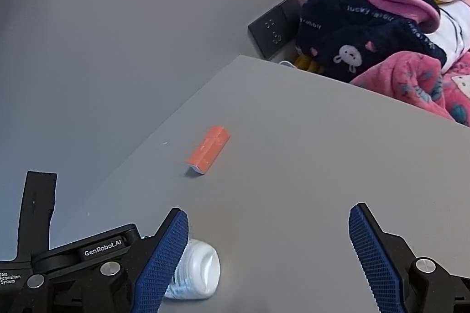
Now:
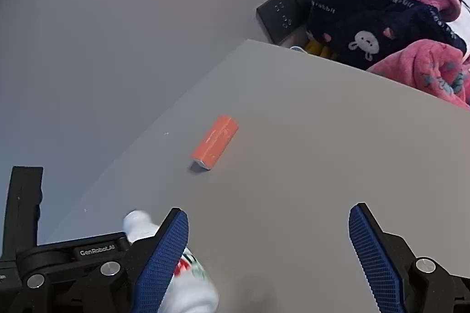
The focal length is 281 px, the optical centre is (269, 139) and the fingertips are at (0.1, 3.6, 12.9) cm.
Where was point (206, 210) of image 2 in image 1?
[203, 214]
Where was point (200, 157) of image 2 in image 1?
[194, 162]
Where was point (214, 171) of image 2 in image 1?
[208, 176]
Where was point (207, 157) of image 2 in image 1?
[201, 162]
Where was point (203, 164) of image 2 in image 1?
[197, 169]
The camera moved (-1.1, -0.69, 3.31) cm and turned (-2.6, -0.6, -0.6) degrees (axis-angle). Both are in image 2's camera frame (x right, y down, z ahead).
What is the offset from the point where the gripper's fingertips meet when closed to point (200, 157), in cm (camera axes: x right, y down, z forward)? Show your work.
Same point in image 1: (194, 162)
Lens distortion: small
Without the rotation = (194, 162) rotated by (2.6, 0.6, 0.6) degrees = (197, 148)
Disparity in y = 148 - 157 = -9 px, too small to triangulate
Estimated depth: about 30.6 cm
Right of the camera: about -7.7 cm
Down from the camera: about 2.0 cm
From the fingertips = (right, down, depth) - fingertips = (-7.7, 2.0, 30.6) - (0.1, 3.6, 12.9) = (-7.8, -1.6, 17.7) cm
If I closed now, would that point be between the fingertips? no
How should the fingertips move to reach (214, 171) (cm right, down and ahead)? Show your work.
Same point in image 1: (208, 176)
Lens distortion: too large to triangulate
Estimated depth: about 31.1 cm
Right of the camera = (x - centre x) * depth / focal length = (214 - 269) * 31.1 / 281 = -6.1 cm
Down from the camera = (y - centre y) * depth / focal length = (171 - 139) * 31.1 / 281 = 3.5 cm
From the fingertips = (right, down, depth) - fingertips = (-6.1, 3.5, 31.1) - (0.1, 3.6, 12.9) = (-6.2, -0.1, 18.2) cm
If I closed now, would that point be between the fingertips? no
